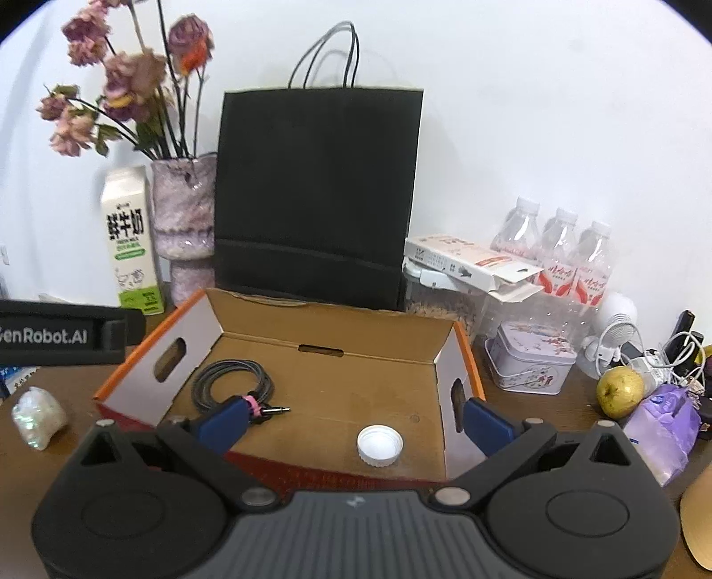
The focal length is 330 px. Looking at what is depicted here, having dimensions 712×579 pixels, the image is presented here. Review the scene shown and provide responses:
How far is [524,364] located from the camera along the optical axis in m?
0.37

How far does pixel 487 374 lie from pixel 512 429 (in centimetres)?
34.6

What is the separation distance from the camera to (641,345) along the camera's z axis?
367 millimetres

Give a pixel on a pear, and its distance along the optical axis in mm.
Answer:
(621, 392), 313 mm

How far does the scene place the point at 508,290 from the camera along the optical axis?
0.33m

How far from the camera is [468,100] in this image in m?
0.36

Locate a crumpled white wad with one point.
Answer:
(38, 421)

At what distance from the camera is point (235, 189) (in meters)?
0.37

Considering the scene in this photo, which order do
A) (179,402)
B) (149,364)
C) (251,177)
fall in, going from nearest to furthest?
(149,364)
(179,402)
(251,177)

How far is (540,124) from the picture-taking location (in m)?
0.35

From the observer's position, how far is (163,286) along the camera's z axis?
0.48 m

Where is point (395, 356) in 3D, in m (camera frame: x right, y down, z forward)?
(0.048, 0.045, 0.420)

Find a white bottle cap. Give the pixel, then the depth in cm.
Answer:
[379, 446], 28.1 cm

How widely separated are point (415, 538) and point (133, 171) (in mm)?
542

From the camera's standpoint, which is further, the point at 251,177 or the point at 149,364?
the point at 251,177

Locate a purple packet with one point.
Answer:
(663, 423)

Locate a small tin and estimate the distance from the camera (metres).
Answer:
(530, 363), 0.365 metres

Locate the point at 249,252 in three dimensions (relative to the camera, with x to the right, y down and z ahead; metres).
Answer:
(-0.140, -0.089, 0.407)

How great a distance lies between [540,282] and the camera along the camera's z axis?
0.41m

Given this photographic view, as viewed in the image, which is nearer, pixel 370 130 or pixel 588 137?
pixel 370 130

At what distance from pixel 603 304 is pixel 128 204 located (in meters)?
0.72

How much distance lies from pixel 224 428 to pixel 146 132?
17.81 inches
